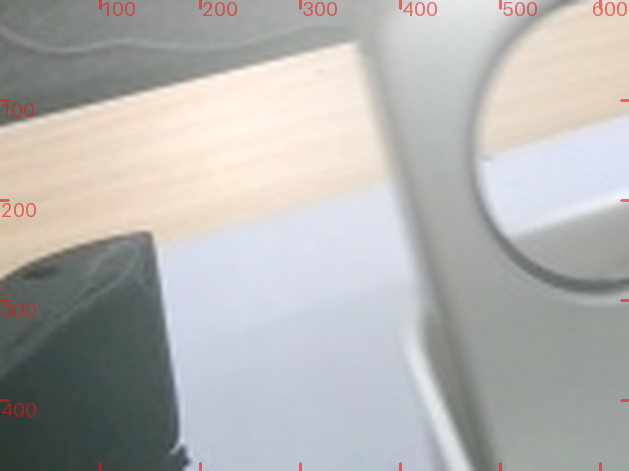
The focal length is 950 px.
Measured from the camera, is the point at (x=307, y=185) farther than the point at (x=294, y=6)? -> no
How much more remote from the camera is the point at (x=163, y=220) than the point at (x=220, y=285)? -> 0.048 meters
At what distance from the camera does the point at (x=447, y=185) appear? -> 0.148 meters
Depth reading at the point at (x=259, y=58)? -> 1.431 meters
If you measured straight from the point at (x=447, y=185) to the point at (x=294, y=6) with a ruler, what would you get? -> 1.400 meters
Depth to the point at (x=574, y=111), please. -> 0.350 meters
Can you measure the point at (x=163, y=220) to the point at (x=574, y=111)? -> 0.152 meters
